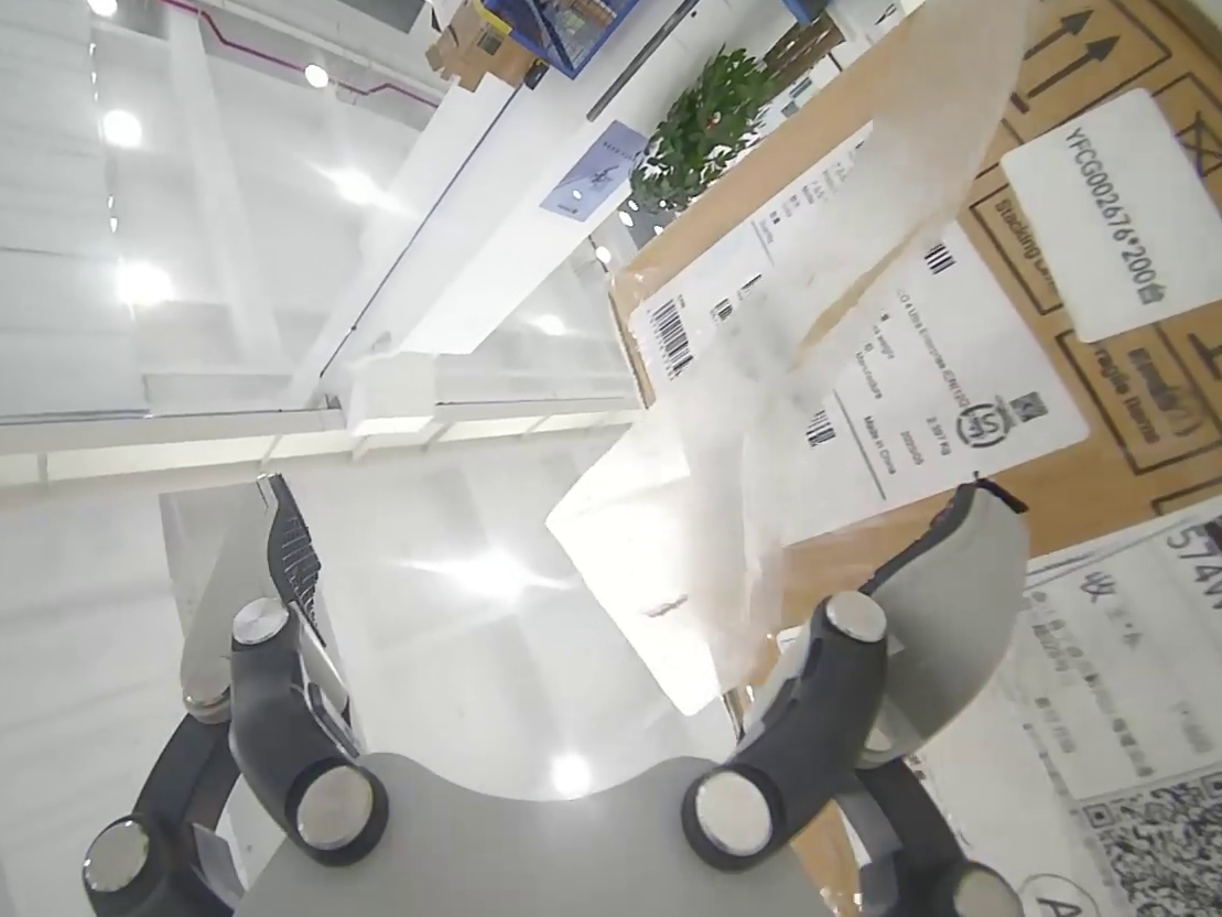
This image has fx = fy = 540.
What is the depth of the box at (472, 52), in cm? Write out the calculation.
True span ≈ 41.4 cm
Opposite edges: (446, 27), (504, 82)
Apparent span = √((504 − 446)² + (82 − 27)²) = 80 px
Depth = focal length × true span ÷ apparent span = 540 × 41.4 ÷ 80 = 279.4 cm
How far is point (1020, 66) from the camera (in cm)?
12.7
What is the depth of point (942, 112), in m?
0.138
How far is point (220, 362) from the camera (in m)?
3.570
